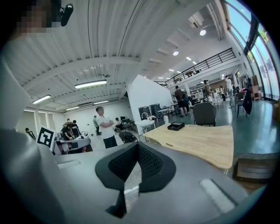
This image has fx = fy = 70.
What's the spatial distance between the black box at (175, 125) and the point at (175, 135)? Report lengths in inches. 13.1 inches.
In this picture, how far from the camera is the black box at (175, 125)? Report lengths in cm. 119.7 centimetres.
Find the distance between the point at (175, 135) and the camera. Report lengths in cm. 91.7 centimetres.
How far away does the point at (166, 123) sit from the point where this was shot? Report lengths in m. 1.561 metres.
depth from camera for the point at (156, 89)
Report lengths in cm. 485.1 centimetres.
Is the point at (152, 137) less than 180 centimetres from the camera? Yes.
